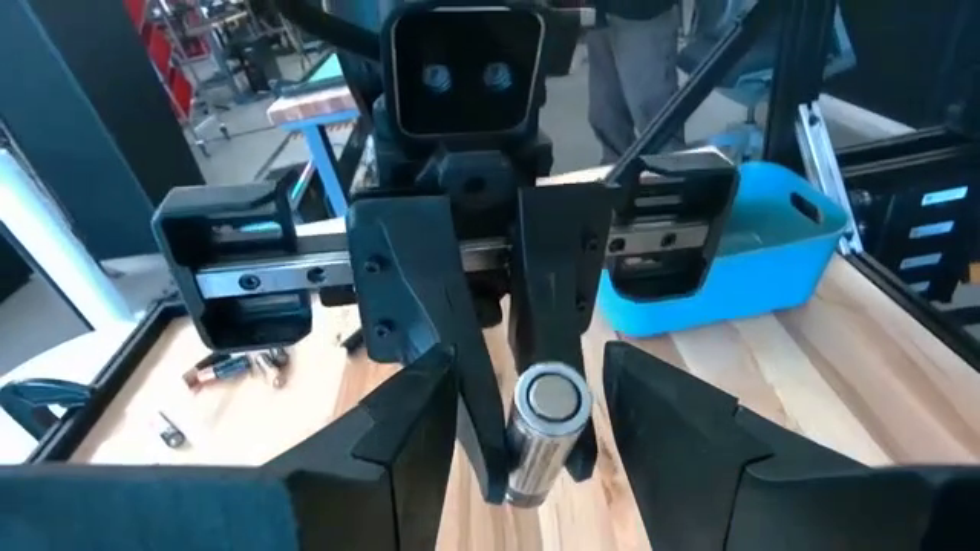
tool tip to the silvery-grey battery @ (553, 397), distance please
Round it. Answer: Around 2 cm, I'd say.
